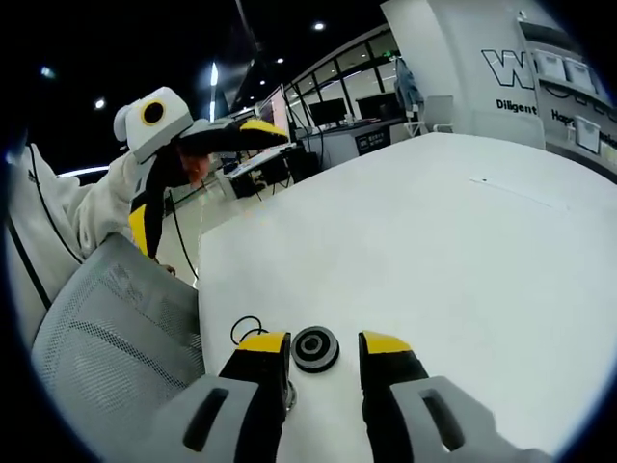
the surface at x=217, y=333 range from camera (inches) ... 8.6
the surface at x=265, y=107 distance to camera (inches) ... 29.6
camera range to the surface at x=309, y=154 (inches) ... 97.9
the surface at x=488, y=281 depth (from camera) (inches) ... 6.3
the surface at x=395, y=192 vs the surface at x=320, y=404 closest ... surface at x=320, y=404
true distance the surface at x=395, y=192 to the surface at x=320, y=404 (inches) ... 15.1
